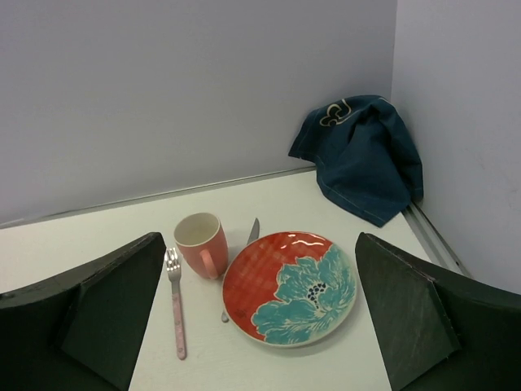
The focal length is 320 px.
how wide would u say the cloth is
=> 20.7 centimeters wide.
what is distance of the fork to the camera
=> It's roughly 61.9 centimeters from the lens.
i need the depth for the cloth
=> 64.3 centimeters, roughly.
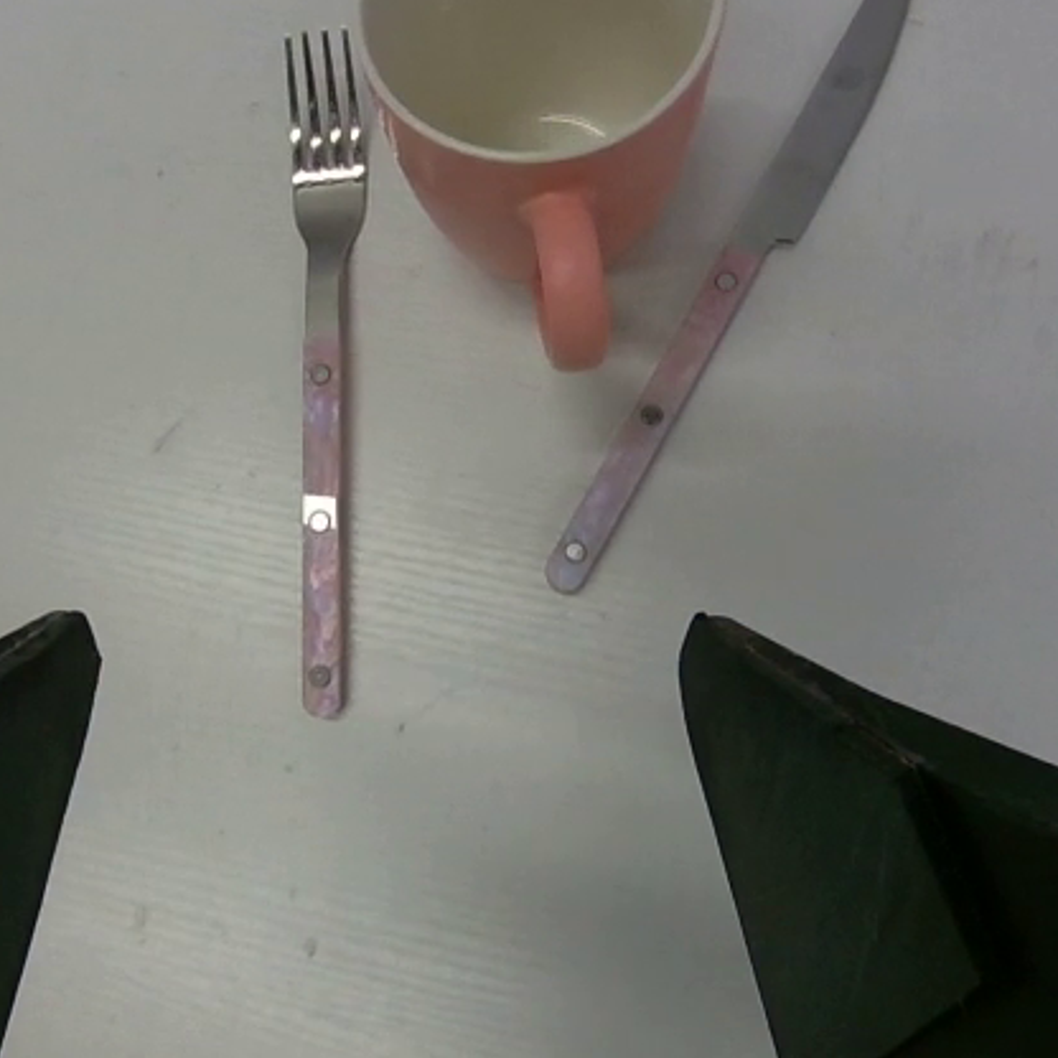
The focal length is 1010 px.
how wide would u say the mug handle is
=> 1.5 centimeters wide.
what is distance of the knife to the camera
=> It's roughly 29.8 centimeters from the lens.
i need the depth for the fork
=> 32.9 centimeters, roughly.
